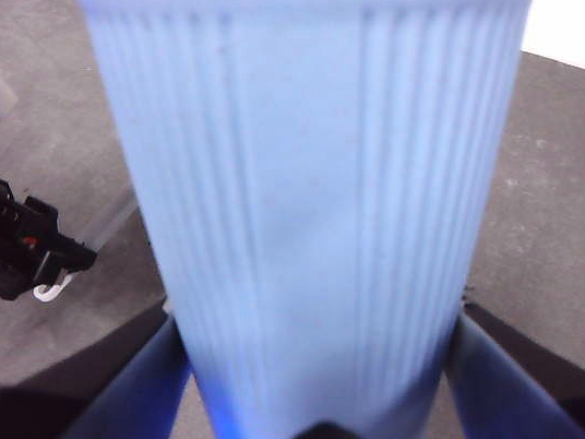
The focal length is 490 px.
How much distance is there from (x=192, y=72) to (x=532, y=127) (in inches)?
24.02

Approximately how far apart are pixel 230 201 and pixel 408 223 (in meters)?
0.027

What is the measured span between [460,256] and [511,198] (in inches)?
18.46

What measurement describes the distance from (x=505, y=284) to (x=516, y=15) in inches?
16.53

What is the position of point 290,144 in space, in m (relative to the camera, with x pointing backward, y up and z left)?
(-0.064, 0.010, 0.000)

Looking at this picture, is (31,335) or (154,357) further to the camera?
(31,335)

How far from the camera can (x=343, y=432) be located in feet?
0.311

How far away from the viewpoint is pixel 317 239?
7.2cm

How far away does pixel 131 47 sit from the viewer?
0.062m

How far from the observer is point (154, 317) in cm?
11.0

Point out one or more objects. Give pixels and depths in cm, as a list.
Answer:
- cup [310, 193]: 6.8 cm

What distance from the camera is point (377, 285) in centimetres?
7.8

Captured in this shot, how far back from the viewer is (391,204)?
7.0 cm

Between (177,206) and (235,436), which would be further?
(235,436)

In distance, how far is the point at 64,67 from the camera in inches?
25.09

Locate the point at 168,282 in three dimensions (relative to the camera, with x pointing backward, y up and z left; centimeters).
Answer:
(-9.0, -1.1, 2.2)

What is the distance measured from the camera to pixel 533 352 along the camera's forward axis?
0.093 meters

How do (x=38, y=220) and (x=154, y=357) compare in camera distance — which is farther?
(x=38, y=220)
